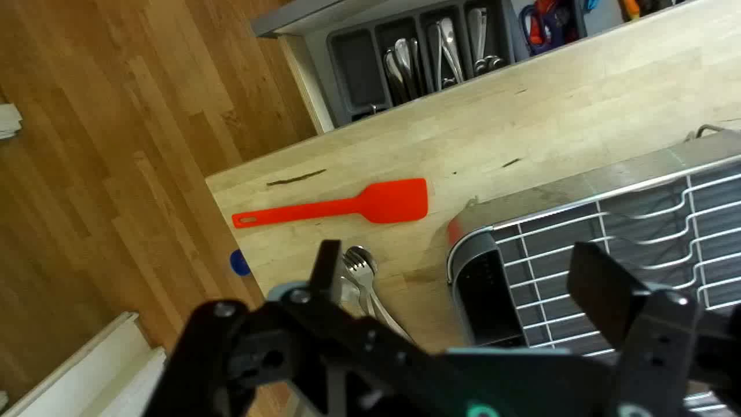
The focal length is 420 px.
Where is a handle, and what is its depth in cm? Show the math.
Location: (338, 207)
Endpoints: (233, 221), (356, 205)
Size in the image = sqrt((356 - 233)^2 + (221 - 205)^2) = 124 px
Real size ≈ 17.0 cm
Depth = focal length * real size / size in the image = 420 * 17.0 / 124 = 57.6 cm
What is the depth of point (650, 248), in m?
0.471
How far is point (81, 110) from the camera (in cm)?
152.2
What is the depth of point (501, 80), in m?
0.474
